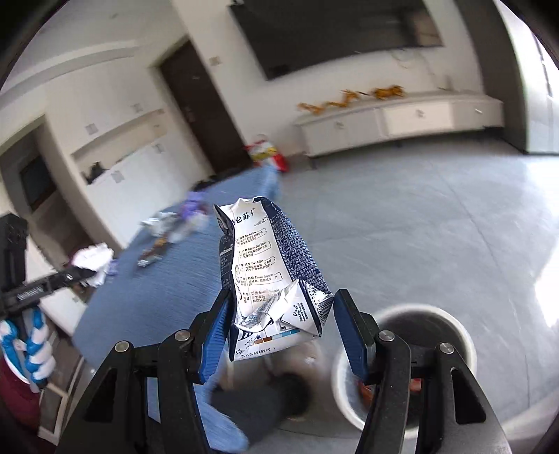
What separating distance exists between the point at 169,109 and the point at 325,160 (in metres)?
2.20

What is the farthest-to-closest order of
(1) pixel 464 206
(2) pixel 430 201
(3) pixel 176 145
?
(3) pixel 176 145
(2) pixel 430 201
(1) pixel 464 206

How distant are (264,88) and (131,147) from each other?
184.1 centimetres

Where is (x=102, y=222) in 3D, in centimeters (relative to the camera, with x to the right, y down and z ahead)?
(-174.0, -14.4, 151.1)

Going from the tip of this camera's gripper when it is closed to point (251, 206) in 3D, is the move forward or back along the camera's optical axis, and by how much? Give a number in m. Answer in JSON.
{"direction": "forward", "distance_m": 0.033}

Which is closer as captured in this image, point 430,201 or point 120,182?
point 430,201

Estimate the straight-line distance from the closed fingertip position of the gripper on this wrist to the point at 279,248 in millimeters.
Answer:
31

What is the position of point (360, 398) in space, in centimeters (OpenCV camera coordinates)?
(14.0, 29.4, 29.4)

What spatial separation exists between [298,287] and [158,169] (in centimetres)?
270.7

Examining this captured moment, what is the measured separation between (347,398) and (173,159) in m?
2.92

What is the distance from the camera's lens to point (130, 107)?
1.72 m

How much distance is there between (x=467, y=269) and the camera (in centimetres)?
53.4

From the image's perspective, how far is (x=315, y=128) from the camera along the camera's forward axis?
141.1 centimetres

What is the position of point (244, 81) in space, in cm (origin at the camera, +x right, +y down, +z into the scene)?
(-34.2, -135.3, 148.7)

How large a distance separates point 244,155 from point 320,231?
2.02 metres

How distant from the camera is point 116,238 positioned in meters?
1.64

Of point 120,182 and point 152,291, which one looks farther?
point 120,182

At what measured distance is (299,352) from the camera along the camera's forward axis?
54.1cm

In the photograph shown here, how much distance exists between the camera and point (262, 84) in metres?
1.48

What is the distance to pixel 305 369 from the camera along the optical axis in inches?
19.63

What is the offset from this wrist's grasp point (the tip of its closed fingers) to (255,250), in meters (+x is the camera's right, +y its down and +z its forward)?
(-0.019, -0.029, 0.006)

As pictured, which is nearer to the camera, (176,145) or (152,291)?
(152,291)

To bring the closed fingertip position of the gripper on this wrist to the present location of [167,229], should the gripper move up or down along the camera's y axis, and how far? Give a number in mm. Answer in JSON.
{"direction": "up", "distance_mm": 60}

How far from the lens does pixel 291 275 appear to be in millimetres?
121

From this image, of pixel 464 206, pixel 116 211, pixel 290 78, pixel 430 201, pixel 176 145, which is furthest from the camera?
pixel 176 145

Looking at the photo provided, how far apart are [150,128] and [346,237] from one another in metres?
2.96

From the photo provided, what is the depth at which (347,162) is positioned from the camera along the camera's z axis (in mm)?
1512
